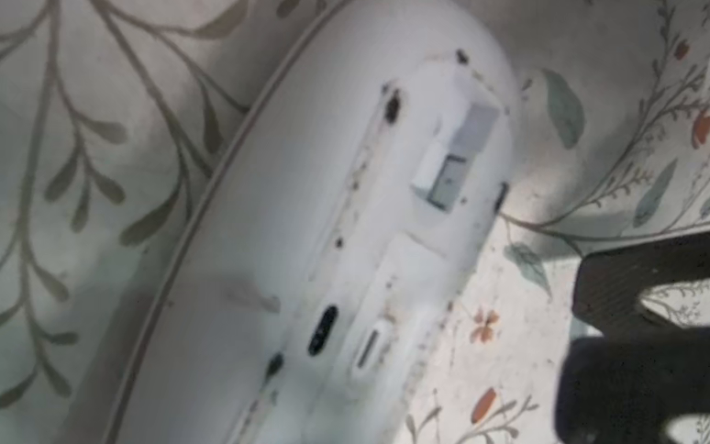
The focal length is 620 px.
1. Estimate the distance that separates point column 381, row 276 and point column 418, row 97. Give it in metres. Reply in plain English.
The real-world distance between point column 381, row 276 and point column 418, row 97 is approximately 0.026 meters.
2. Please tell me whether point column 466, row 150 or point column 515, row 429 is farther from the camera. Reply in plain English.
Between point column 466, row 150 and point column 515, row 429, the more distant from the lens is point column 515, row 429.
3. Tell me the distance from the viewpoint to point column 418, row 97. Give it in metres. Reply in plain English.
From where the picture was taken, point column 418, row 97 is about 0.094 meters away.
4. Is it more than 0.044 meters from the camera to point column 377, row 360?
Yes
